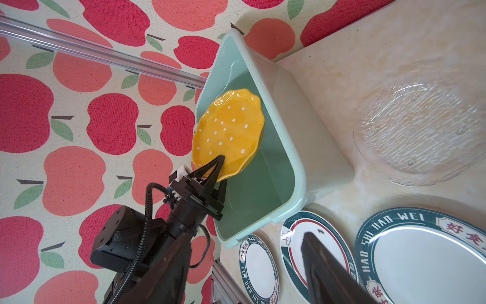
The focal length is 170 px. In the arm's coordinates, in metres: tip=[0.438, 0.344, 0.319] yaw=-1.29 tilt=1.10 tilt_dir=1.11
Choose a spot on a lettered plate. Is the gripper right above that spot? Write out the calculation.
Lettered plate: at (421, 254)
Where the gripper would land: (400, 199)
Gap right in the image ≈ 0.013 m
Gap up in the image ≈ -0.069 m
Image right, in the arm's axes = (cos(yaw), sin(yaw)) = (cos(-1.29), sin(-1.29)) = (0.277, -0.961)
Image up, in the arm's axes = (-sin(yaw), cos(yaw)) = (0.961, 0.277)
Move = gap right * image right + gap up * image up = 0.013 * (0.277, -0.961) + (-0.069) * (0.961, 0.277) = (-0.063, -0.032) m
New position = tip + move = (0.438, 0.344) + (-0.063, -0.032) = (0.375, 0.312) m
Length of the move = sqrt((-0.063)^2 + (-0.032)^2) = 0.071 m
Lined up (within 0.02 m)? 0.071 >= 0.02, so no
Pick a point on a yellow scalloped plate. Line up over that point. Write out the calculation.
Yellow scalloped plate: at (228, 134)
Where the gripper would land: (400, 199)
Gap right in the image ≈ -0.230 m
Gap up in the image ≈ 0.119 m
Image right, in the arm's axes = (cos(yaw), sin(yaw)) = (cos(-1.29), sin(-1.29)) = (0.277, -0.961)
Image up, in the arm's axes = (-sin(yaw), cos(yaw)) = (0.961, 0.277)
Move = gap right * image right + gap up * image up = -0.230 * (0.277, -0.961) + 0.119 * (0.961, 0.277) = (0.051, 0.254) m
New position = tip + move = (0.438, 0.344) + (0.051, 0.254) = (0.489, 0.598) m
Length of the move = sqrt(0.051^2 + 0.254^2) = 0.259 m
Already lined up (within 0.02 m)? 0.259 >= 0.02, so no
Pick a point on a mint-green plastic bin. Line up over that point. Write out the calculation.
Mint-green plastic bin: at (299, 166)
Where the gripper would land: (400, 199)
Gap right in the image ≈ -0.045 m
Gap up in the image ≈ 0.045 m
Image right, in the arm's axes = (cos(yaw), sin(yaw)) = (cos(-1.29), sin(-1.29)) = (0.277, -0.961)
Image up, in the arm's axes = (-sin(yaw), cos(yaw)) = (0.961, 0.277)
Move = gap right * image right + gap up * image up = -0.045 * (0.277, -0.961) + 0.045 * (0.961, 0.277) = (0.031, 0.056) m
New position = tip + move = (0.438, 0.344) + (0.031, 0.056) = (0.469, 0.400) m
Length of the move = sqrt(0.031^2 + 0.056^2) = 0.064 m
Already lined up (within 0.02 m)? 0.064 >= 0.02, so no
